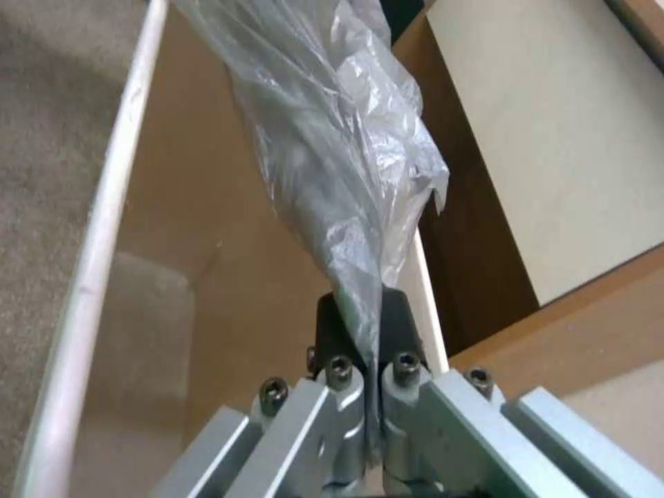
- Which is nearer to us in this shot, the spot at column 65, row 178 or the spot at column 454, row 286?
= spot at column 65, row 178
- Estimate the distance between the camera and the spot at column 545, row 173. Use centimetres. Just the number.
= 33.3
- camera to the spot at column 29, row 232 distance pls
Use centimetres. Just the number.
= 31.3
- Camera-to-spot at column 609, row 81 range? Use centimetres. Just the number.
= 30.4
